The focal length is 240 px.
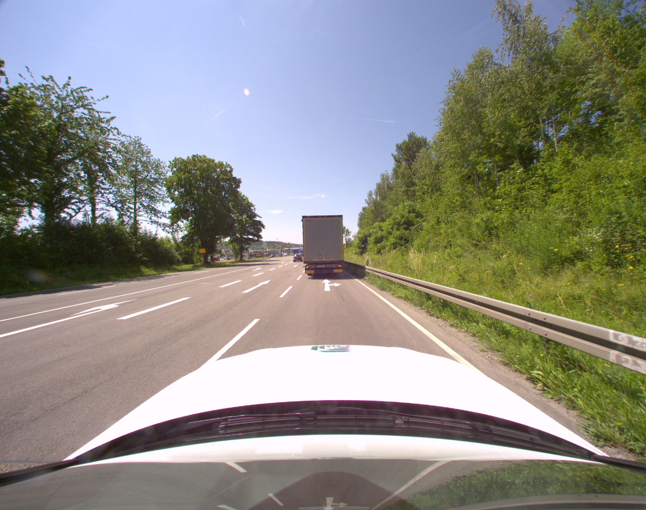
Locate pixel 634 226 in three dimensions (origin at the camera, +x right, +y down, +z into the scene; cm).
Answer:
(736, -65, 580)

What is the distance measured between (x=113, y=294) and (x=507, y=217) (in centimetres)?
1794

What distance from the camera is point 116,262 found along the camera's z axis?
2457cm

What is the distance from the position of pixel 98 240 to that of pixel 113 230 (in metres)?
3.13

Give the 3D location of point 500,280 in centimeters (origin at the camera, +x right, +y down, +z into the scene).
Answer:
(543, 84, 760)

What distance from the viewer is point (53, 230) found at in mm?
19578

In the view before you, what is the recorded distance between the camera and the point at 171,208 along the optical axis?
3579 cm

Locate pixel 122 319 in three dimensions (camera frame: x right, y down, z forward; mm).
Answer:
(-5067, 1619, 5981)

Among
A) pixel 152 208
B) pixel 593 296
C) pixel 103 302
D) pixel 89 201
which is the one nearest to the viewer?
pixel 593 296

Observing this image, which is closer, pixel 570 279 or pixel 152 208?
pixel 570 279

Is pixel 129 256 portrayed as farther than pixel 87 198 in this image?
Yes

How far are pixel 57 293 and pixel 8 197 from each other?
13477 millimetres

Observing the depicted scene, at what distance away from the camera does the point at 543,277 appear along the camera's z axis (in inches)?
282

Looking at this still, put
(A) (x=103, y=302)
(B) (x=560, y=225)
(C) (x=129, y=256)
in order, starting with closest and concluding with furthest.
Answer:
1. (B) (x=560, y=225)
2. (A) (x=103, y=302)
3. (C) (x=129, y=256)

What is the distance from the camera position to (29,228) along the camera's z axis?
19191mm

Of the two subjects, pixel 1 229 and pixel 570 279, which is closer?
pixel 570 279

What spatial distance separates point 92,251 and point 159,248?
12095 millimetres

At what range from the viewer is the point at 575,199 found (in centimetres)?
807

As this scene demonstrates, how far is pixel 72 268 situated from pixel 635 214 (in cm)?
3097

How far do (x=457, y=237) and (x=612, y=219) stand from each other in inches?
308

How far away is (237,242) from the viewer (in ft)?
189

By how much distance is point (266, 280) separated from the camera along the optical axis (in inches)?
589

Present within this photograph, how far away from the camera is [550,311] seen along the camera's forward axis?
502cm
